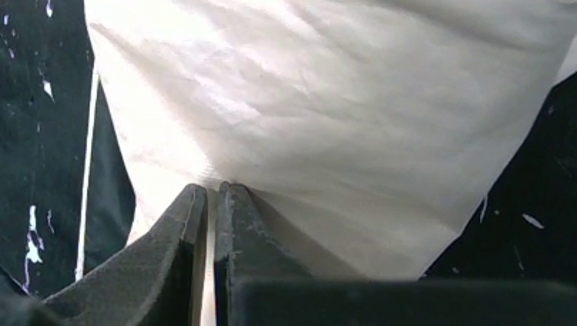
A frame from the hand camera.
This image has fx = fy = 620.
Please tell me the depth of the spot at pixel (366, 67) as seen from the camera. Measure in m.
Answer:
0.123
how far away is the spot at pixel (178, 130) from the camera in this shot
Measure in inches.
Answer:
5.7
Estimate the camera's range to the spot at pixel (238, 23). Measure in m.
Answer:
0.130
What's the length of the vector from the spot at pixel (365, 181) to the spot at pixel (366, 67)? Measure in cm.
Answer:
2.6
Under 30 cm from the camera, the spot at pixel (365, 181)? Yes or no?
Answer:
Yes
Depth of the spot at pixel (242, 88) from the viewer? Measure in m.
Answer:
0.134
